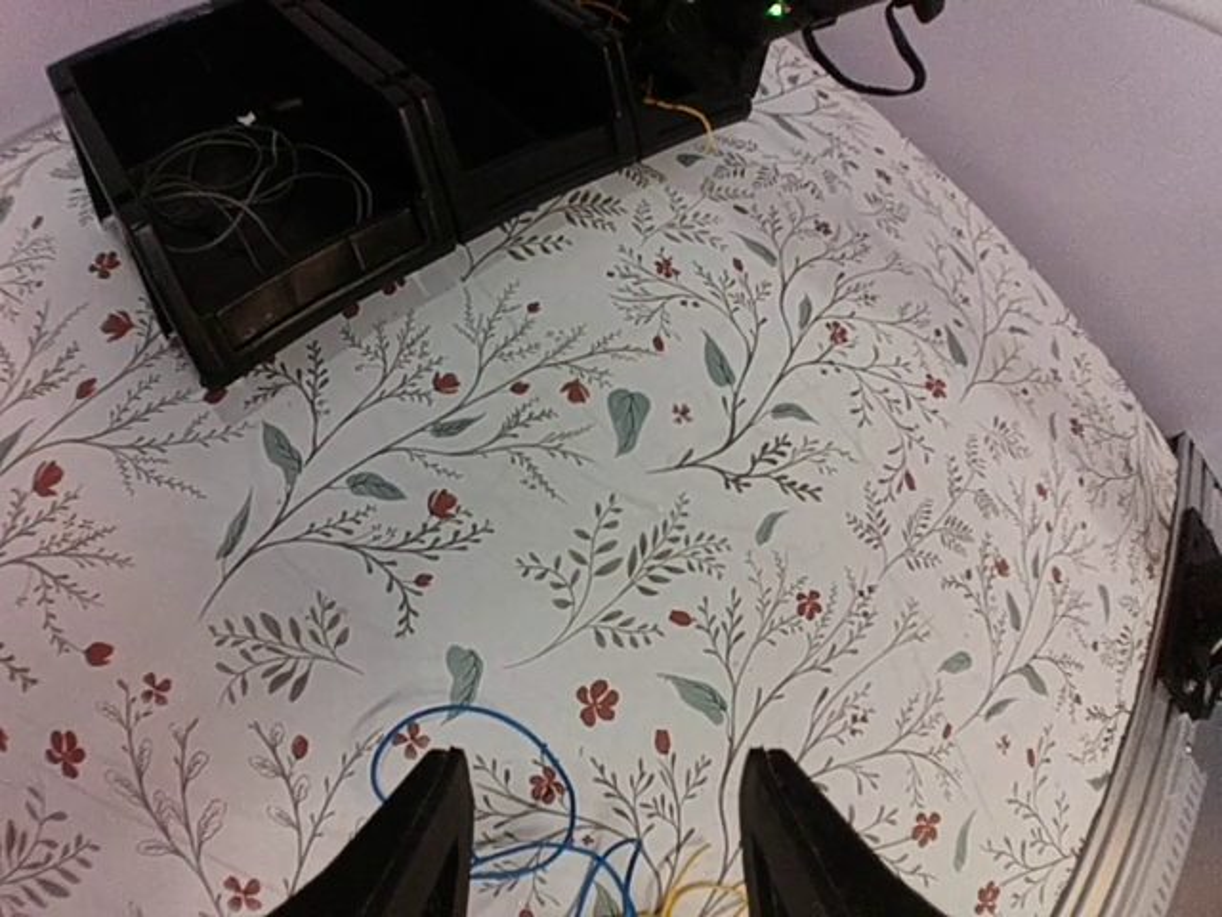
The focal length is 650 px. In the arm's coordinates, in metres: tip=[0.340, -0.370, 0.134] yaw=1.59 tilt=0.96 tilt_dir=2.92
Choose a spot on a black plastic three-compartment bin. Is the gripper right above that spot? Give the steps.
Black plastic three-compartment bin: at (287, 153)
Going straight down, the gripper lands at: (487, 766)
Offset right in the picture: about -0.132 m
Offset up in the picture: about 0.271 m
Picture right, in the arm's axes = (cos(yaw), sin(yaw)) = (cos(1.59), sin(1.59)) = (-0.019, 1.000)
Picture up, in the arm's axes = (-sin(yaw), cos(yaw)) = (-1.000, -0.019)
Move = offset right * picture right + offset up * picture up = -0.132 * (-0.019, 1.000) + 0.271 * (-1.000, -0.019) = (-0.268, -0.137) m
Target = tip + move = (0.340, -0.370) + (-0.268, -0.137) = (0.072, -0.507) m
Length of the move = sqrt((-0.268)^2 + (-0.137)^2) = 0.301 m
Lined up (within 0.02 m)? 0.301 >= 0.02, so no
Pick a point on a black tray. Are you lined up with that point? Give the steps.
Black tray: at (180, 77)
Going straight down, the gripper lands at: (487, 766)
Offset right in the picture: about -0.193 m
Offset up in the picture: about 0.277 m
Picture right, in the arm's axes = (cos(yaw), sin(yaw)) = (cos(1.59), sin(1.59)) = (-0.019, 1.000)
Picture up, in the arm's axes = (-sin(yaw), cos(yaw)) = (-1.000, -0.019)
Move = offset right * picture right + offset up * picture up = -0.193 * (-0.019, 1.000) + 0.277 * (-1.000, -0.019) = (-0.273, -0.198) m
Target = tip + move = (0.340, -0.370) + (-0.273, -0.198) = (0.067, -0.568) m
Length of the move = sqrt((-0.273)^2 + (-0.198)^2) = 0.337 m
Lined up (within 0.02 m)? 0.337 >= 0.02, so no
